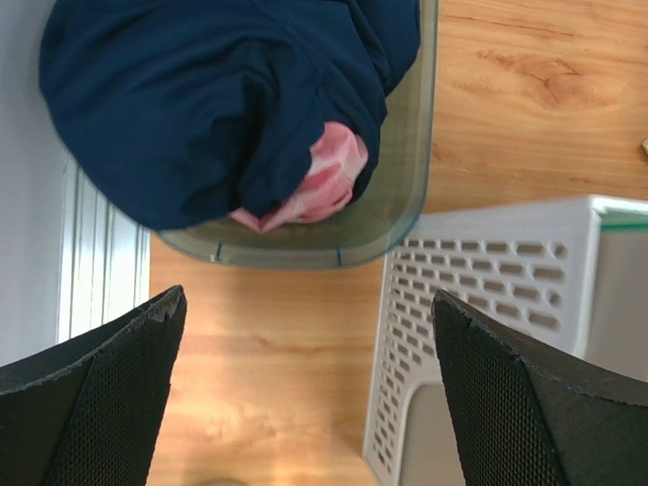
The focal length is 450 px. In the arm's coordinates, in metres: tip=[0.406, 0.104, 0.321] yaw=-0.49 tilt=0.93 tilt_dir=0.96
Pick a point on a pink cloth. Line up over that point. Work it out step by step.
Pink cloth: pixel (328, 173)
Spot straight below the gripper: (263, 274)
Error right in the image ≈ 0.046 m
Error up in the image ≈ 0.084 m
Image right, in the arm's axes = (cos(yaw), sin(yaw)) = (cos(-0.49), sin(-0.49)) = (0.882, -0.471)
Image up, in the arm's axes = (-sin(yaw), cos(yaw)) = (0.471, 0.882)
Move = error right × image right + error up × image up = 0.046 × (0.882, -0.471) + 0.084 × (0.471, 0.882) = (0.080, 0.052) m
Target = tip + move = (0.406, 0.104) + (0.080, 0.052) = (0.486, 0.156) m
Length of the move = √(0.080² + 0.052²) = 0.095 m
Lined up to begin with (within 0.02 m)? 0.095 ≥ 0.02, so no
